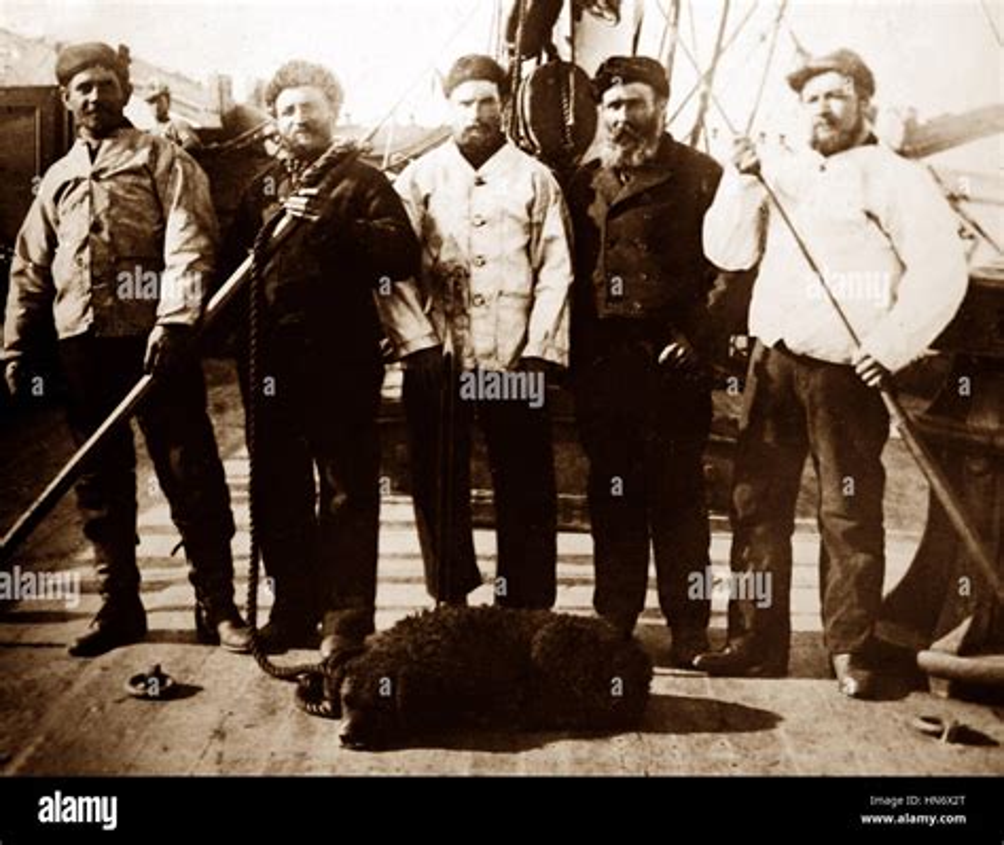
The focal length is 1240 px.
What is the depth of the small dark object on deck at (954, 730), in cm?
382.8
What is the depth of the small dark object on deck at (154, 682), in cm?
392.5
